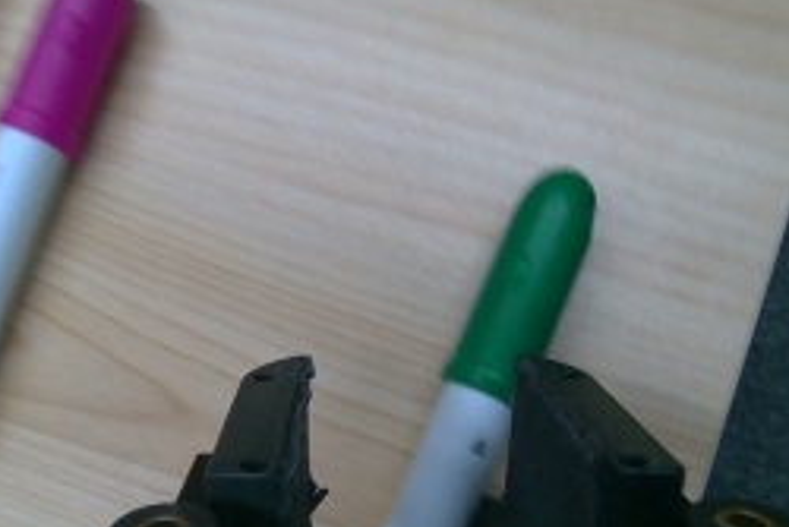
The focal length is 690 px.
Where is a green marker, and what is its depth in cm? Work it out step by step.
Position in the image: (528, 288)
Opposite edges: (422, 449), (486, 476)
Apparent size = sqrt((486 - 422)**2 + (476 - 449)**2) = 69 px
Actual size ~ 1.3 cm
Depth = focal length * actual size / apparent size = 690 * 1.3 / 69 = 13.0 cm
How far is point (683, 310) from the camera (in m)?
0.139
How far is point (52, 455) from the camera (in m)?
0.142
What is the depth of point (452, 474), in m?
0.127
